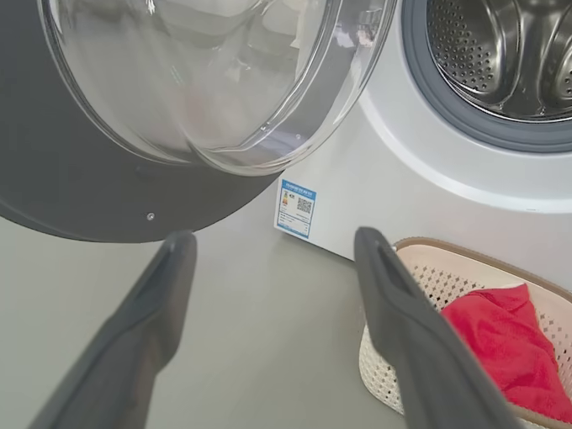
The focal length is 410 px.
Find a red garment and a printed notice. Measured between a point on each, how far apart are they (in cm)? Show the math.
Red garment: pixel (489, 315), depth ≈ 57.0 cm
Printed notice: pixel (294, 197), depth ≈ 73.2 cm
Difference in the image plane ≈ 31.6 cm
Depth difference = 73.2 − 57.0 = 16.2 cm
Total distance = √(difference in the image plane² + depth difference²) = √(31.6² + 16.2²) = 35.5 cm
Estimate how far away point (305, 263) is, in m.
0.710
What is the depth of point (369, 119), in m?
0.606
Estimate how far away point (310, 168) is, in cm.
69.0
